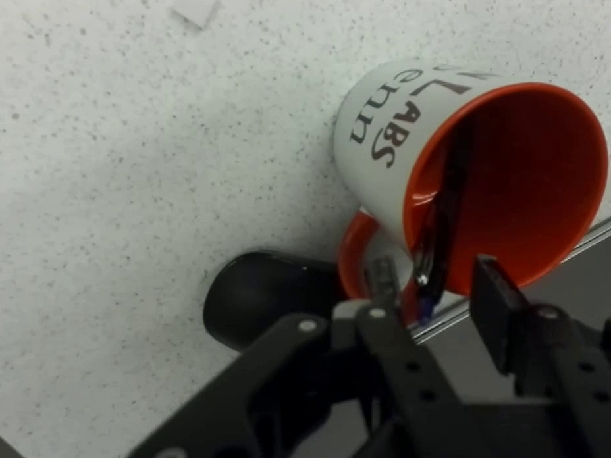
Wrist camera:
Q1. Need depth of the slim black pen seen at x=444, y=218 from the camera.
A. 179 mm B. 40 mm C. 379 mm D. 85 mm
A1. A.

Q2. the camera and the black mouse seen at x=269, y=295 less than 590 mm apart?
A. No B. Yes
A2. B.

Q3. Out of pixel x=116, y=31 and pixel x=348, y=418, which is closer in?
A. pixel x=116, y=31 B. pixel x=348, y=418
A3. A.

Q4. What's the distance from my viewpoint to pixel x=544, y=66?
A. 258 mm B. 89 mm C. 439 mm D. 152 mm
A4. A.

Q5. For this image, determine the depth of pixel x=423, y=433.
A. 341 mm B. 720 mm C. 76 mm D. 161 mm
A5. C.

